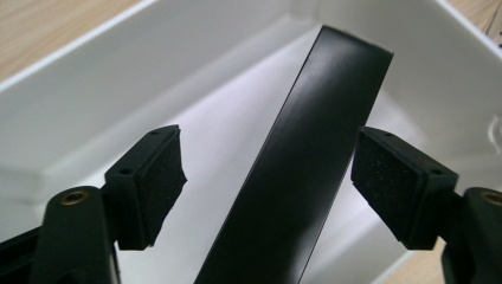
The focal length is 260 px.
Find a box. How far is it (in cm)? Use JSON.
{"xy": [302, 165], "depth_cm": 14.4}
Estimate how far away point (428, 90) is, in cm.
17.6
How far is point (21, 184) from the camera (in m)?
0.190
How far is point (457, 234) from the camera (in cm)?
6.6
